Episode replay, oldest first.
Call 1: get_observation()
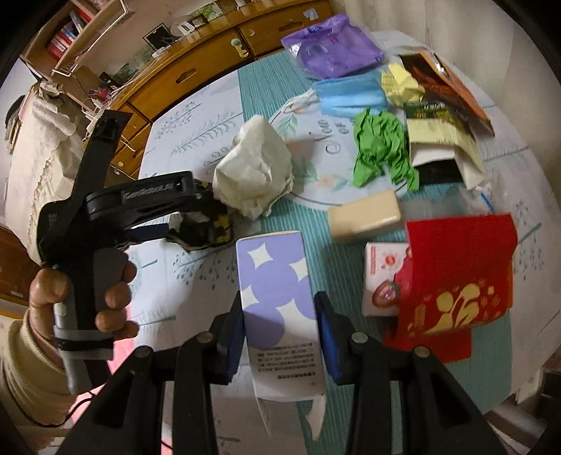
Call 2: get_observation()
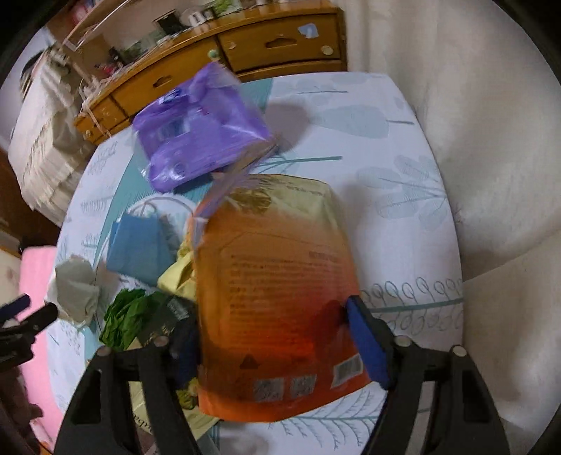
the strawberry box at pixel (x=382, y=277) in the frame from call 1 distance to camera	131 mm.
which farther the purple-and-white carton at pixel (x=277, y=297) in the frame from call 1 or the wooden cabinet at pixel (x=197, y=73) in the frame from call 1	The wooden cabinet.
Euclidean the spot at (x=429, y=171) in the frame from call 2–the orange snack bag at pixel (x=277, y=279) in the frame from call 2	175 mm.
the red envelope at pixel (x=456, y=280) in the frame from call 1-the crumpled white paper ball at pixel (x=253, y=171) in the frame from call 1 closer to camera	The red envelope.
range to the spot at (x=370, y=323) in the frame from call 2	85 mm.
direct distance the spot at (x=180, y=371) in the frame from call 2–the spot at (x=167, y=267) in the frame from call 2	108 mm.
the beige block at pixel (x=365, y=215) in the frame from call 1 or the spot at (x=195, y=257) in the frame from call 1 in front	The beige block at pixel (x=365, y=215) in the frame from call 1.
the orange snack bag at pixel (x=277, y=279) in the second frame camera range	95 mm.
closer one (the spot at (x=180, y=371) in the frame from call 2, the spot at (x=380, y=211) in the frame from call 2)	The spot at (x=180, y=371) in the frame from call 2.
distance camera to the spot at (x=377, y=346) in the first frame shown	69 mm.
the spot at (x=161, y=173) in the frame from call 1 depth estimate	317 mm.
